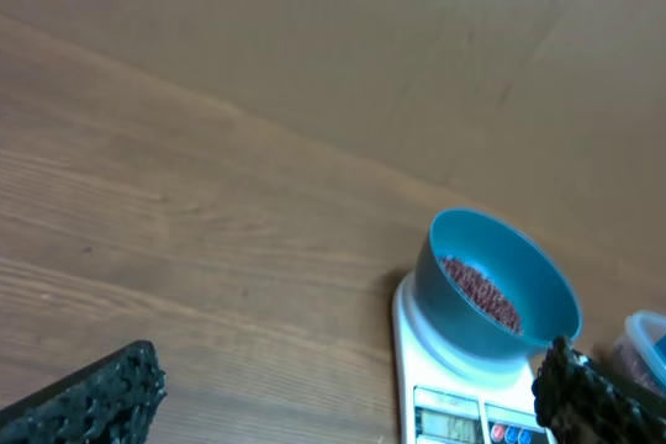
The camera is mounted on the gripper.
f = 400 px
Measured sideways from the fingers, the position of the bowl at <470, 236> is 5.0 in right.
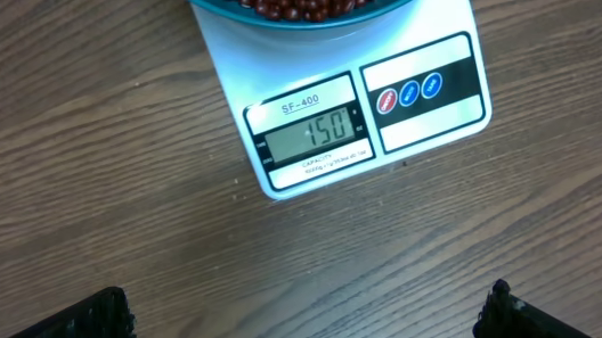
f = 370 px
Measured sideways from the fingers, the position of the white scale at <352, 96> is 1.0 in right.
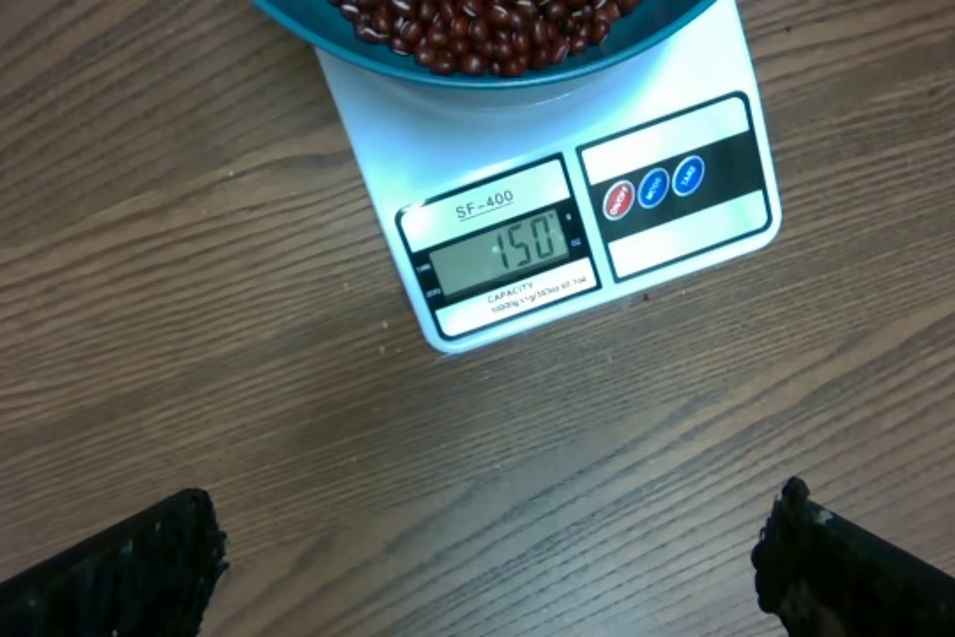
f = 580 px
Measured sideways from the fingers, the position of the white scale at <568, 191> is 1.0 in right.
